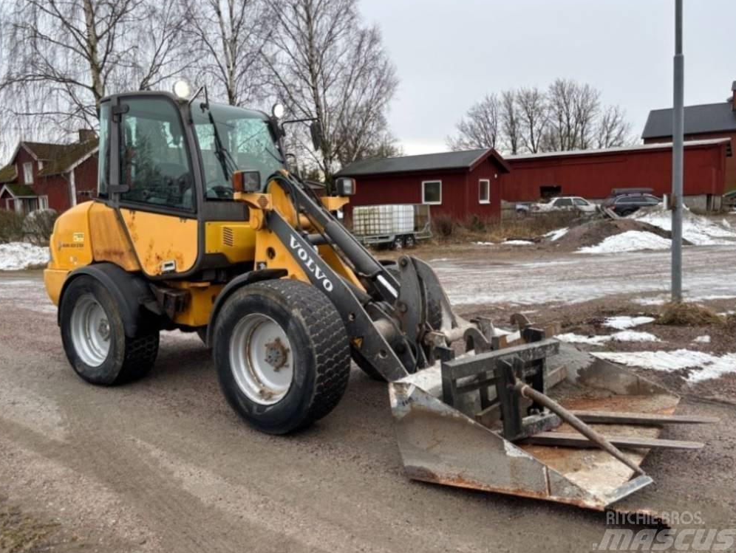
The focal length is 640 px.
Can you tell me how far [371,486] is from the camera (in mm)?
3773

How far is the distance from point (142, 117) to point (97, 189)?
0.99 m

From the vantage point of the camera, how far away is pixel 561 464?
3.52m

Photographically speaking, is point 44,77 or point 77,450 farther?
point 44,77

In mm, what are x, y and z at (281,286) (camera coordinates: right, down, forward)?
(-594, 66, 4387)

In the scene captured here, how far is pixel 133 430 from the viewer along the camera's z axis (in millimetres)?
4808

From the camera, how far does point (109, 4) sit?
20.1 m

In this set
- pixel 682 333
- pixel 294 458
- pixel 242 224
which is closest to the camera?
pixel 294 458

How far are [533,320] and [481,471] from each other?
5.30 m

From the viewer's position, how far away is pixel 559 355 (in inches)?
183

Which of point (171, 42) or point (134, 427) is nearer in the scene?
point (134, 427)

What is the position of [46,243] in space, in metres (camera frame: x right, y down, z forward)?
(-12.21, -1.26, 24.39)

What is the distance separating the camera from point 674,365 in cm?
579

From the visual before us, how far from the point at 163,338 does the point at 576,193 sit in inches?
1433

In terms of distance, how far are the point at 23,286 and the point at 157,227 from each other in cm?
1167

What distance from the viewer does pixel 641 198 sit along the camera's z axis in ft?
107

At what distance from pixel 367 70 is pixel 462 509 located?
103 ft

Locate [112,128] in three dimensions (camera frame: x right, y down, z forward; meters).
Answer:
(-2.34, -1.36, 5.88)

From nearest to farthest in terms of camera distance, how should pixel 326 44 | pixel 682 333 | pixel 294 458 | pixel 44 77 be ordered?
pixel 294 458 → pixel 682 333 → pixel 44 77 → pixel 326 44

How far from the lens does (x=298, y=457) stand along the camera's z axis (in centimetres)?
421

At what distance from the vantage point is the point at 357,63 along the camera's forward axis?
32.0 meters

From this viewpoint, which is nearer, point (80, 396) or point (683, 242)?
point (80, 396)

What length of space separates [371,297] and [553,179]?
38.7m
